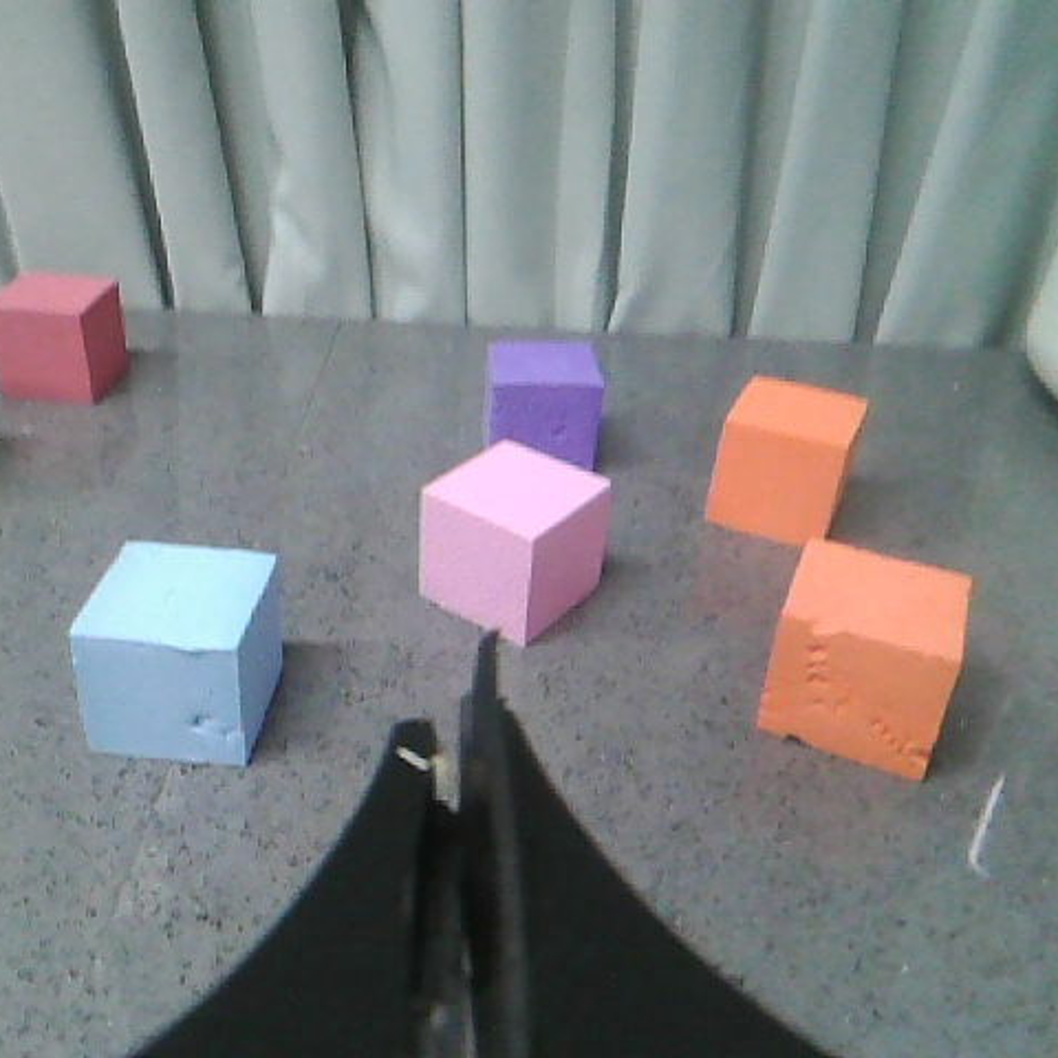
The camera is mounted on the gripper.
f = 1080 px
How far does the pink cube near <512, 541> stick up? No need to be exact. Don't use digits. Two inches
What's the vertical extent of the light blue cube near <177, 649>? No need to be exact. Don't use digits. Two inches
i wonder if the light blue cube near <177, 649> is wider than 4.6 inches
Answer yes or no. No
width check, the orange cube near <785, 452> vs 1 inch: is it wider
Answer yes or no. Yes
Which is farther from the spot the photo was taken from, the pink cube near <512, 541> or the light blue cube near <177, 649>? The pink cube
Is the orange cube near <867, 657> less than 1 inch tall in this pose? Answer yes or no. No
